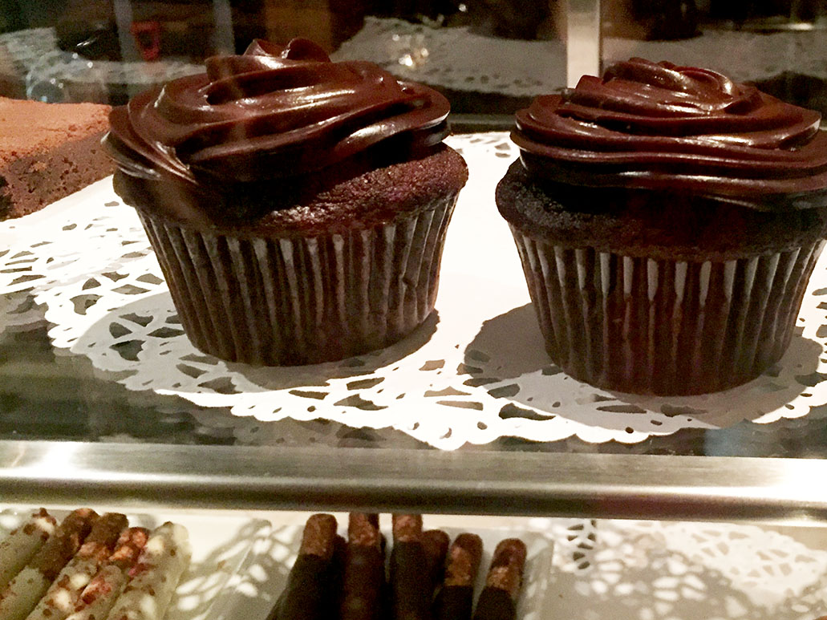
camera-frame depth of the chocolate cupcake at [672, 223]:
11.3 in
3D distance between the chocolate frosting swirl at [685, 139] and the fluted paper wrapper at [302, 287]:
3.8 in
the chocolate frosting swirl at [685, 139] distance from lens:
11.2 in
